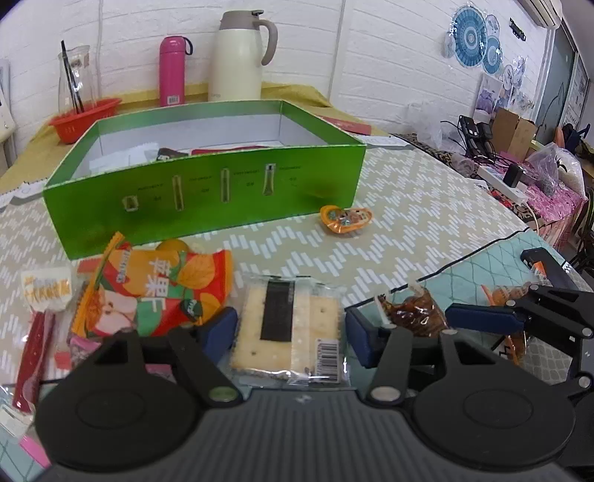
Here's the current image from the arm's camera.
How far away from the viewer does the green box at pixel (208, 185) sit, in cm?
The green box at pixel (208, 185) sits about 19.4 cm away.

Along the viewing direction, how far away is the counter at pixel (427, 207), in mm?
Looks like 306 mm.

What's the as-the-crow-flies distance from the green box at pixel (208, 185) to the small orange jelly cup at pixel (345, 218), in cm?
Around 11.8 cm, point to point.

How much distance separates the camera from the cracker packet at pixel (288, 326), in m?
It's 0.138 m away.

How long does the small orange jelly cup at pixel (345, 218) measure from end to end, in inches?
Somewhere around 1.7 in.

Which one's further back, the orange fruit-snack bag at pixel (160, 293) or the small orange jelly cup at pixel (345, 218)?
That's the small orange jelly cup.

